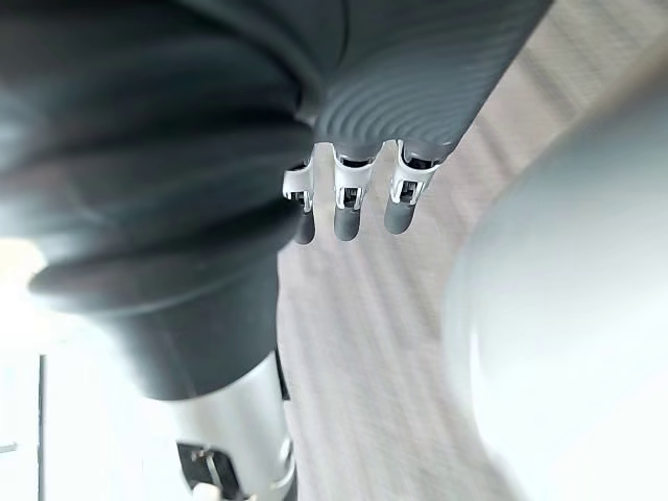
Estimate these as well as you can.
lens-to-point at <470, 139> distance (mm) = 599
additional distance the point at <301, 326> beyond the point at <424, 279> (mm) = 172
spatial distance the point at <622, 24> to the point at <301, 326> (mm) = 824
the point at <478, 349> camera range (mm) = 185
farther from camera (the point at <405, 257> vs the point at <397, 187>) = point at <405, 257>
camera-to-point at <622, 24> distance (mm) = 485
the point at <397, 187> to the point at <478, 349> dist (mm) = 107
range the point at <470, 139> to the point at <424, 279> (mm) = 280
